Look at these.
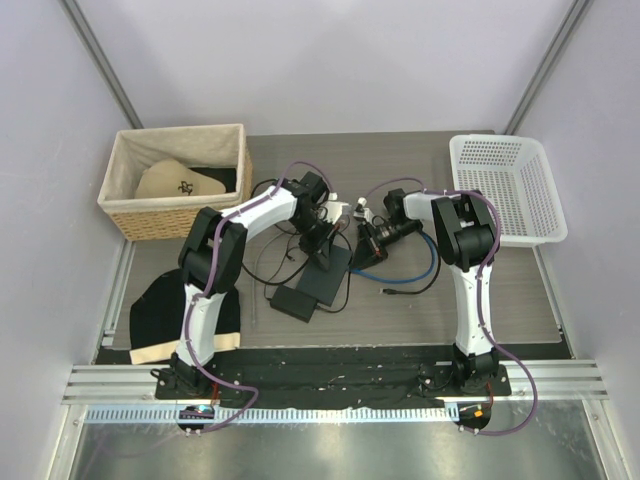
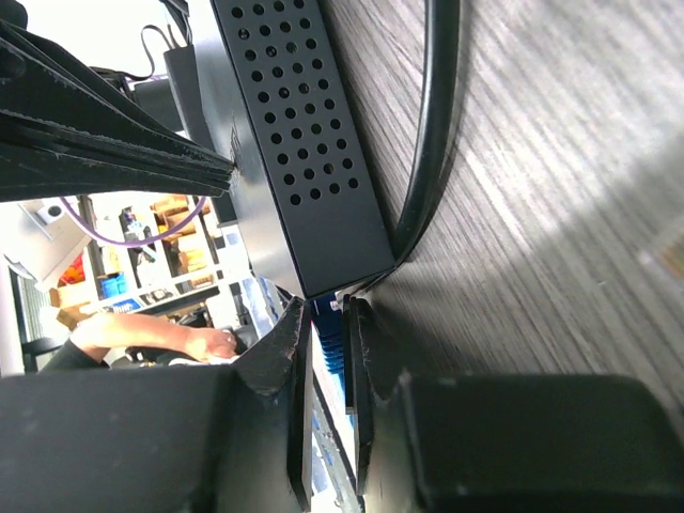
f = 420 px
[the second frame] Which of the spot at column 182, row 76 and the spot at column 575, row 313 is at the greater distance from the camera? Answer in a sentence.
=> The farther one is the spot at column 182, row 76.
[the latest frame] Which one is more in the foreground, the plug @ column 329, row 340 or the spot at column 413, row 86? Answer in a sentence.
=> Pretty sure it's the spot at column 413, row 86.
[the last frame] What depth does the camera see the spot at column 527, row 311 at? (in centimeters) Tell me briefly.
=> Somewhere near 7.0 centimeters.
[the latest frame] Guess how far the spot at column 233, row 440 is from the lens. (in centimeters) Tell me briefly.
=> 4.2 centimeters from the camera.
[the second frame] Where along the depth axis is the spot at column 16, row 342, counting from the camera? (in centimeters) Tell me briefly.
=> Depth: 303.6 centimeters.
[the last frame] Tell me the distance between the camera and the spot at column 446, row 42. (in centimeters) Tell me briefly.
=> Roughly 6.2 centimeters.
